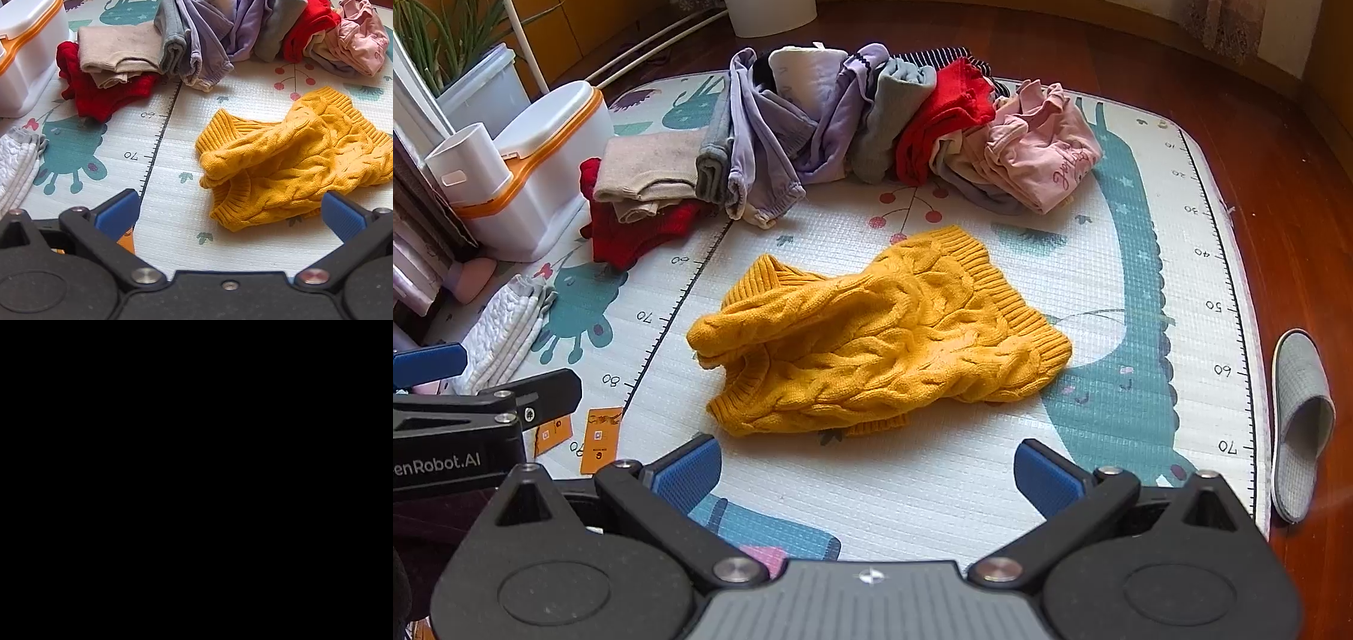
Input: Please tell me the depth of the red knit at (104, 102) as seen from the camera. In cm, please.
Output: 59.8
Input: nearer the camera? the patterned play mat at (161, 246) or the spot at (258, 37)
Output: patterned play mat at (161, 246)
Input: Could you estimate how far the spot at (207, 169) is from the camera, in cm?
Output: 40.5
Input: How far is the spot at (106, 118) from where the picture was taken, in cm?
Output: 61.1
